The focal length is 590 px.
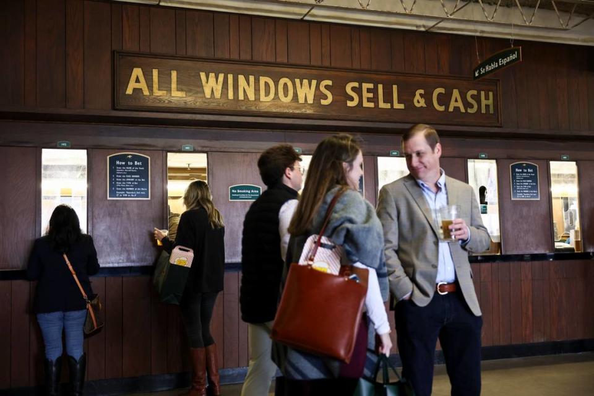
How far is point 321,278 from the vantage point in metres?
2.08

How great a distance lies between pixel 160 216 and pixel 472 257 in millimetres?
3262

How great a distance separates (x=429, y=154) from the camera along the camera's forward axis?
2852mm

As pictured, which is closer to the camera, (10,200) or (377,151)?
(10,200)

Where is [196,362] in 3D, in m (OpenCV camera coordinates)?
(-0.79, 1.29, 4.63)

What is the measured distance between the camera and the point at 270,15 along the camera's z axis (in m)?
5.74

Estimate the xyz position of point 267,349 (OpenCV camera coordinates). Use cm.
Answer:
(-15, 76, 297)

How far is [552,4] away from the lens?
22.5 feet

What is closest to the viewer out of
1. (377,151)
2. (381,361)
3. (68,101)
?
(381,361)

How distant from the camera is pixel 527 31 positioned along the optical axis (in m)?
6.79

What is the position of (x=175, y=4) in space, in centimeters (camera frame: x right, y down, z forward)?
(-118, -187, 570)

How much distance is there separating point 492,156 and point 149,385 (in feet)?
14.0

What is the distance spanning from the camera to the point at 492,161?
6.57 meters

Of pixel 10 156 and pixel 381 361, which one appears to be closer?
pixel 381 361

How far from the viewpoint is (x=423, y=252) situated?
2766 millimetres

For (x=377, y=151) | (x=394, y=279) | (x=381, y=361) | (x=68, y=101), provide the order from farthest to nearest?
(x=377, y=151) > (x=68, y=101) > (x=394, y=279) > (x=381, y=361)

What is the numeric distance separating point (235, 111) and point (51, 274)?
2123mm

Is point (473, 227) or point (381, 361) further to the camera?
point (473, 227)

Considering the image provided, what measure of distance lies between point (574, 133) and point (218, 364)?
4590 millimetres

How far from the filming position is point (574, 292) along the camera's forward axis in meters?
6.62

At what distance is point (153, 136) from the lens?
214 inches

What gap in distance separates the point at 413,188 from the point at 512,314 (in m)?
4.12

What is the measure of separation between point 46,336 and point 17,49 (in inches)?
93.8
